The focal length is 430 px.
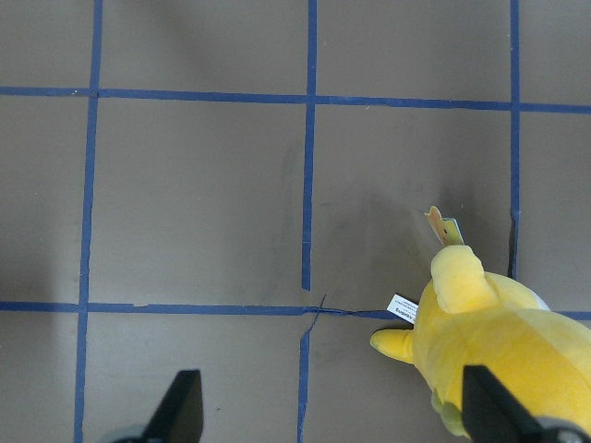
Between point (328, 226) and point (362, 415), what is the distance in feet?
0.701

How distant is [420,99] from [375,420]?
14.35 inches

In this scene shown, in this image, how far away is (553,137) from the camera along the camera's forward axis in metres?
0.490

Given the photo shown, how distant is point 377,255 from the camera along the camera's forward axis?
48.1 centimetres

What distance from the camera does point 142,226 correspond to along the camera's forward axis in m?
0.473

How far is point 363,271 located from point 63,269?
0.331 m

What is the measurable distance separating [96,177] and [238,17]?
0.240 metres

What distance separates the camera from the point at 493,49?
0.491 metres

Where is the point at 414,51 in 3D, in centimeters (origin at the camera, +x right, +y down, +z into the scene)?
(13.4, -19.6, 48.8)

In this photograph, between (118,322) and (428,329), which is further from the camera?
(118,322)

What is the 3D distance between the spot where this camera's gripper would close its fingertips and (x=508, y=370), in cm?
18.3

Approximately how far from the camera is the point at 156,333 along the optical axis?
471 millimetres

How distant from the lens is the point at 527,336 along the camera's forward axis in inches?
11.47

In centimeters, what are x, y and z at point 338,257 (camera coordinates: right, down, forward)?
(4.7, 3.8, 48.0)

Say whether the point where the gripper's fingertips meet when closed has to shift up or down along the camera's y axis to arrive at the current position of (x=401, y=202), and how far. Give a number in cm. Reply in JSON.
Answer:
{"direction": "up", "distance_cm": 8.1}

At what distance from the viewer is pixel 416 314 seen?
412mm

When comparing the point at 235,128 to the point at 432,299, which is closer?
the point at 432,299

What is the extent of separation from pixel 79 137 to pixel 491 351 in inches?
17.84

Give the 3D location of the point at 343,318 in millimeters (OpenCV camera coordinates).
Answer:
(53, 107, 478)

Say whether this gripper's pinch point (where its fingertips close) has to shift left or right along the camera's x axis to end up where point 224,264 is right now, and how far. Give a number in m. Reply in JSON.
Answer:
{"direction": "left", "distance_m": 0.092}

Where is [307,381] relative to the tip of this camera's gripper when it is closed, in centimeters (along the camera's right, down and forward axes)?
(0.0, 11.8, 31.4)

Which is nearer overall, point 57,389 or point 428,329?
point 428,329

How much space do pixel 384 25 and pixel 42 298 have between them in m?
0.488

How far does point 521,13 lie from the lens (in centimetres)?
49.4

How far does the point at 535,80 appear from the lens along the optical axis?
49.1 centimetres
